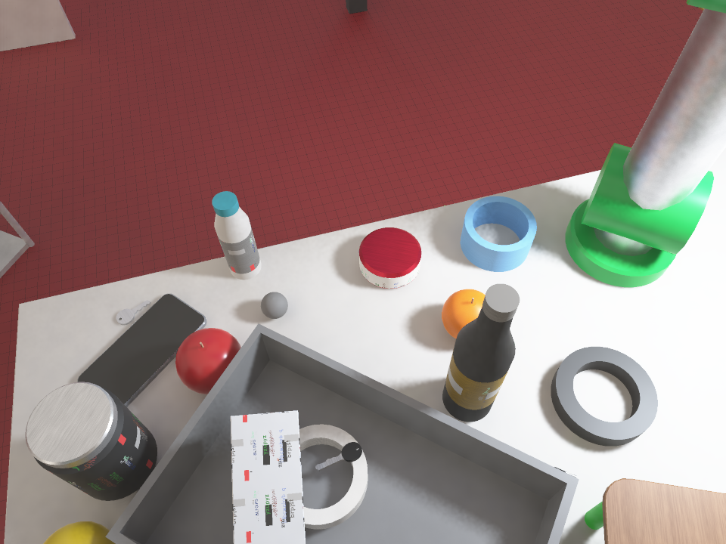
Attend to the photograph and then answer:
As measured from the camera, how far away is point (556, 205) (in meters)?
0.867

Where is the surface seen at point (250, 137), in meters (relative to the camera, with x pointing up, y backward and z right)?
(0.489, -2.094, -0.407)

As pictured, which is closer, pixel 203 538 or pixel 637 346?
pixel 203 538

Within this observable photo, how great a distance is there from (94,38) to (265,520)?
2.509 meters

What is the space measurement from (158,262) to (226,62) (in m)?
0.994

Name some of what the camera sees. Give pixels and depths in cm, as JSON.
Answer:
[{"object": "can", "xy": [389, 258], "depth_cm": 77.4}, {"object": "phone", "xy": [144, 348], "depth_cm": 73.4}]

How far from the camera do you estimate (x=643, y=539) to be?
0.526 m

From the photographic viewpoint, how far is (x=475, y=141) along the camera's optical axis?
206.4 centimetres

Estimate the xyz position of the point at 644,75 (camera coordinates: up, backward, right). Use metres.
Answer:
(0.769, -2.256, 1.099)

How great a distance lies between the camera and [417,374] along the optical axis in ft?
2.353

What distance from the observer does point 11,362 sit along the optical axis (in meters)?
1.603

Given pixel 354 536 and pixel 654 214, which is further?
pixel 654 214

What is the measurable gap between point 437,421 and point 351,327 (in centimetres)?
19.3

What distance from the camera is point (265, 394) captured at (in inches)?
27.63

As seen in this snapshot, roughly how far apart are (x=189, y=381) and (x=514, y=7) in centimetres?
242.6

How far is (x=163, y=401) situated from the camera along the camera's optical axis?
70.2 centimetres

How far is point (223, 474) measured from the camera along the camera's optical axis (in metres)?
0.649

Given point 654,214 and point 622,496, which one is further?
point 654,214
